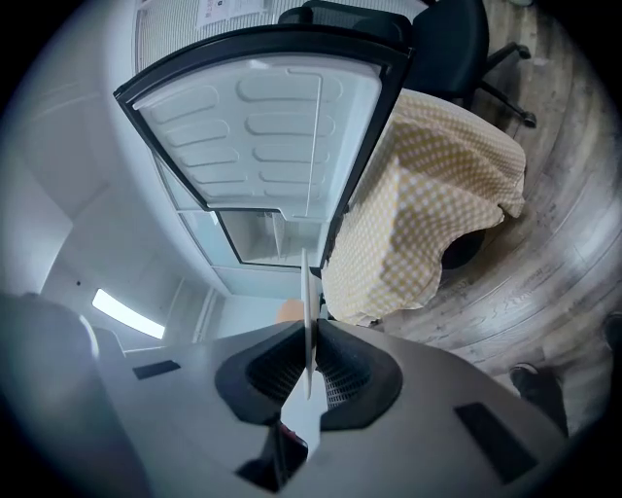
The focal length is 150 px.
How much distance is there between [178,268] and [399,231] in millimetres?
3450

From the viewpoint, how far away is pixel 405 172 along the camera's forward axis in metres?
0.198

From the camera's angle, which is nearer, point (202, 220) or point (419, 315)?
point (419, 315)

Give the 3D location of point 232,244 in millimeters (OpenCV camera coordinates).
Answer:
(-372, -21, 632)

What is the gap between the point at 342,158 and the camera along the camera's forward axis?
0.779ft

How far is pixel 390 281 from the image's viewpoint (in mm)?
262

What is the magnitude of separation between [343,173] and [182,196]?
1804mm

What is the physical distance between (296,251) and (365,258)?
1.760ft

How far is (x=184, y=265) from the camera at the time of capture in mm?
2154

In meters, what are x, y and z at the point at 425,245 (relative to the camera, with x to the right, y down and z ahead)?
(0.216, -0.007, 0.244)

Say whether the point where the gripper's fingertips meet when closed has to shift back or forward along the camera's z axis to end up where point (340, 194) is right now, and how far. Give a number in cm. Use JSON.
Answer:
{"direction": "forward", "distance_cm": 17.9}

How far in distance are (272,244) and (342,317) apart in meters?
0.559

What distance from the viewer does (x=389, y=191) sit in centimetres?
22.9

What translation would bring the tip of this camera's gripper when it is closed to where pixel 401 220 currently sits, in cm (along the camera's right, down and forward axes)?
(15.6, -10.2, 11.8)

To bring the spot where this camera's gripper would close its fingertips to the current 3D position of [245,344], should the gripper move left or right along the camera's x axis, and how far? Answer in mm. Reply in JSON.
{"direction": "left", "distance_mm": 27}

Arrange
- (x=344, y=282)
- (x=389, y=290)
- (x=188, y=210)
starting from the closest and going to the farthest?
(x=389, y=290), (x=344, y=282), (x=188, y=210)

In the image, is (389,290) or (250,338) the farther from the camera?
(389,290)

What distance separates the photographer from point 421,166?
7.64 inches

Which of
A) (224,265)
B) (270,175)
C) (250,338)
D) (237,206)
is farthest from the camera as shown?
(224,265)

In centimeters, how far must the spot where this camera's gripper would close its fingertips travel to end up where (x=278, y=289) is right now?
277.7

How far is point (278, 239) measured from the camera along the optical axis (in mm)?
692

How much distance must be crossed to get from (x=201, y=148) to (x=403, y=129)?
38.2 cm

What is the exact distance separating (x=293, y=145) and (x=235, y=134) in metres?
0.106

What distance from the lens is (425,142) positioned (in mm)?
191

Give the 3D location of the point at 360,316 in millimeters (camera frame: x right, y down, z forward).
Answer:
(129, 186, 375)

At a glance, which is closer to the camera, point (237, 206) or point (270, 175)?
point (270, 175)

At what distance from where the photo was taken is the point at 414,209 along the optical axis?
21.5cm
